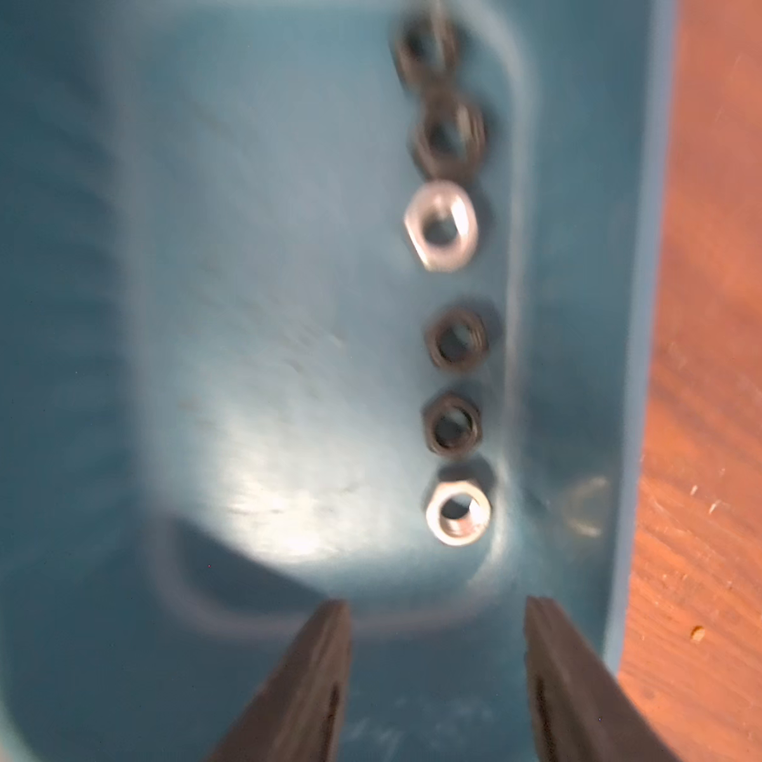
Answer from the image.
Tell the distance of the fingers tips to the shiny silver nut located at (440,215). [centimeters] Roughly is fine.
13 cm

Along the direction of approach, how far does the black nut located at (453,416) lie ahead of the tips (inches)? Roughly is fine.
3 in

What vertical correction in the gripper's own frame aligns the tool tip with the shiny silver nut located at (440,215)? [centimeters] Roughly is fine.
up by 7 cm

